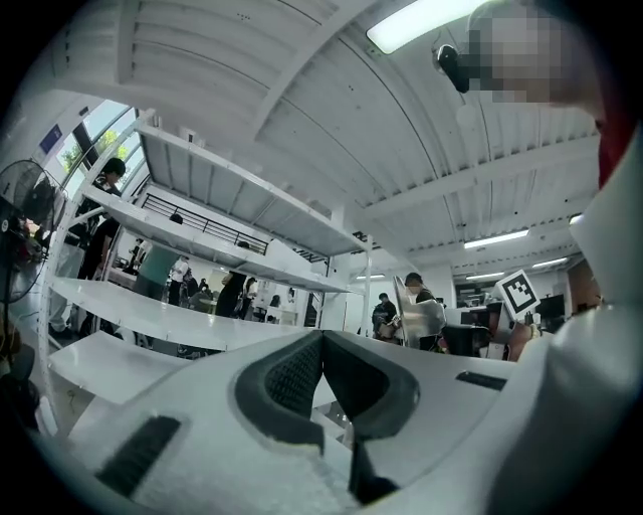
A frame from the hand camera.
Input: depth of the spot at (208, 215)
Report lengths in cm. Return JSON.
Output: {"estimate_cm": 532.3}
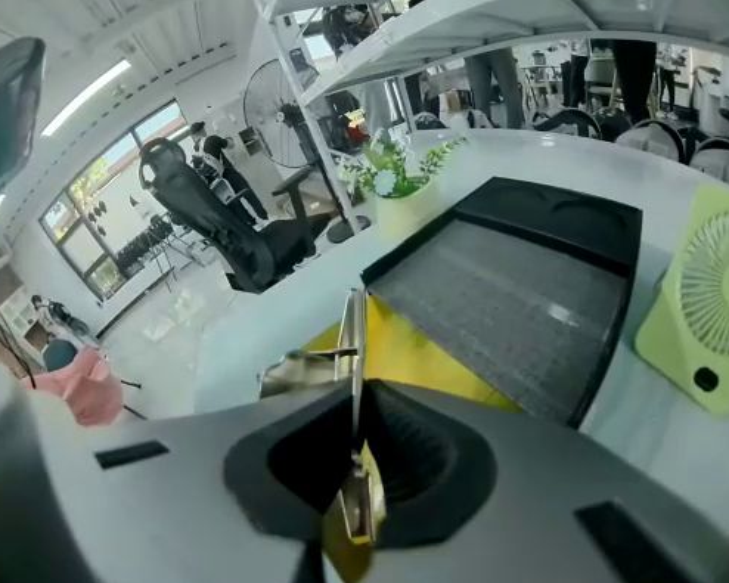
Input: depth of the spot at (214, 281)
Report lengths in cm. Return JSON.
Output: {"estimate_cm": 233.1}
